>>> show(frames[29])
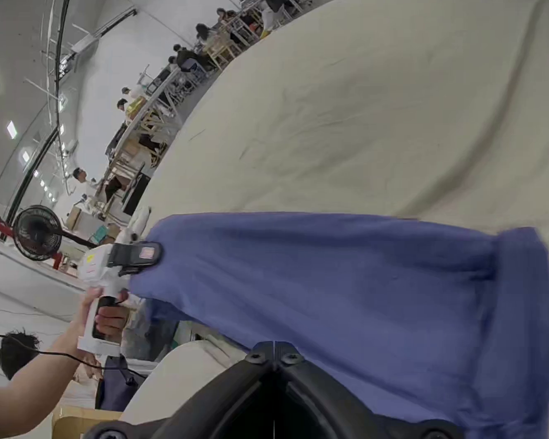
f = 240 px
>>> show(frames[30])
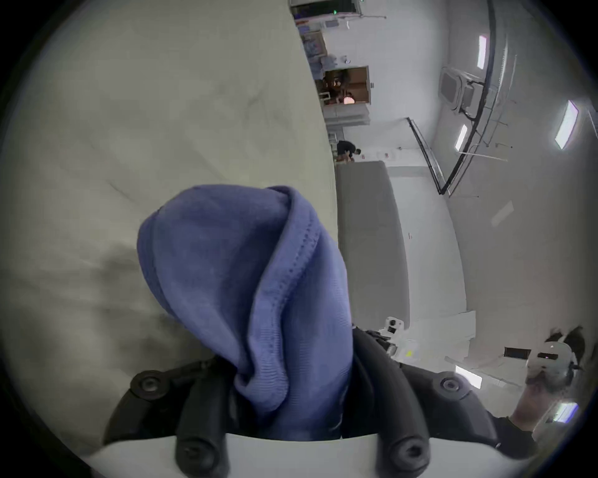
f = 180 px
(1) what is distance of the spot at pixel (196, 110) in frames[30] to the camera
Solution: 0.134 meters
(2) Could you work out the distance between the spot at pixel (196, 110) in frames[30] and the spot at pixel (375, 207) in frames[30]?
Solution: 1.536 meters
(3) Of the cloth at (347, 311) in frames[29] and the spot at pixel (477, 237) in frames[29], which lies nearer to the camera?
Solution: the spot at pixel (477, 237) in frames[29]
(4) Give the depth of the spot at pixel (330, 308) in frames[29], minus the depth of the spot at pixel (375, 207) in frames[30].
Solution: -1.256 meters
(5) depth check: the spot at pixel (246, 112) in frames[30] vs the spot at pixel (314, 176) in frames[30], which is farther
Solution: the spot at pixel (314, 176) in frames[30]
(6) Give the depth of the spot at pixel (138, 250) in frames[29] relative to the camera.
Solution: 0.360 meters
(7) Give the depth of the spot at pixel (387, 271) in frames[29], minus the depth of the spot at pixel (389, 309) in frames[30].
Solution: -0.909 meters
